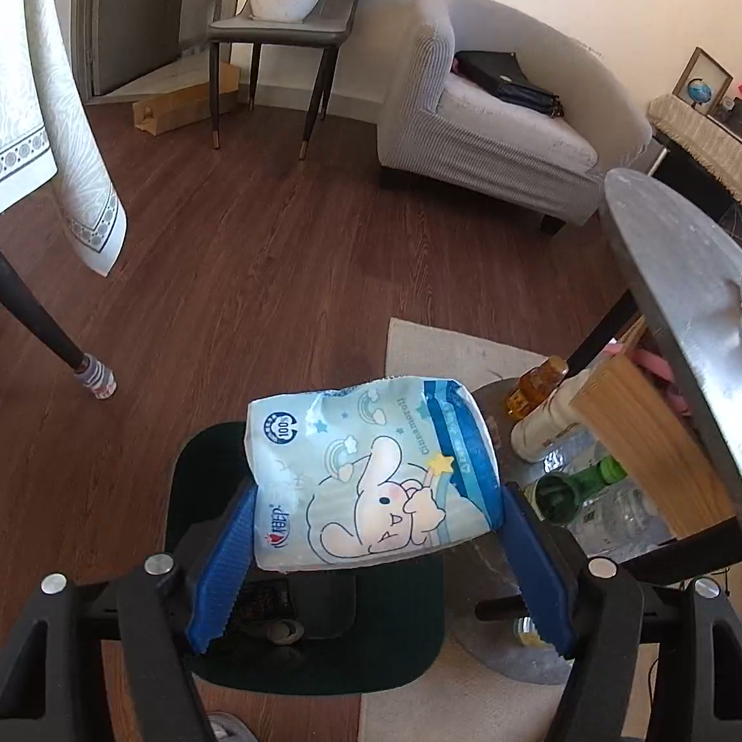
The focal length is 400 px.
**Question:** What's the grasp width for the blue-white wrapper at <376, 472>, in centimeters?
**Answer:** 7.2 cm

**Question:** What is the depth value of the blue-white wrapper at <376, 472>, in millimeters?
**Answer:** 115 mm

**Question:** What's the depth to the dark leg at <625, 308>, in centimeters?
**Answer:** 43.3 cm

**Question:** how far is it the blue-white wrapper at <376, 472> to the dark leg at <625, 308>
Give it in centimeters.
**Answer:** 46.4 cm

